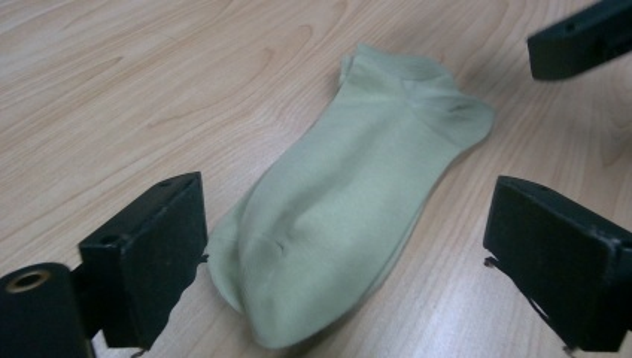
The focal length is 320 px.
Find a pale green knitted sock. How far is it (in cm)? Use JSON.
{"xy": [306, 242], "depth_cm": 14.2}
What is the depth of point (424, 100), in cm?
20.2
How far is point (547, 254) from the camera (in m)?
0.07
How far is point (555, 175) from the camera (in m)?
0.20
